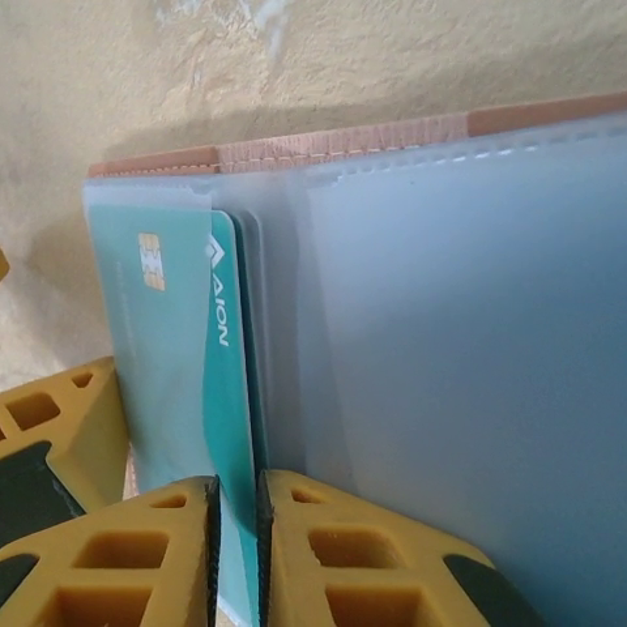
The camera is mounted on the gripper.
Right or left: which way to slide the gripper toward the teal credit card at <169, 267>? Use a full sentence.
The teal credit card at <169, 267> is positioned to the gripper's left.
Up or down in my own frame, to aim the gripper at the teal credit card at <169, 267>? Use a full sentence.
In the gripper's own frame, pointing straight at the teal credit card at <169, 267> requires the gripper to move up.
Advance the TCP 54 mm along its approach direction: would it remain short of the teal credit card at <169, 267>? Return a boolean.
False
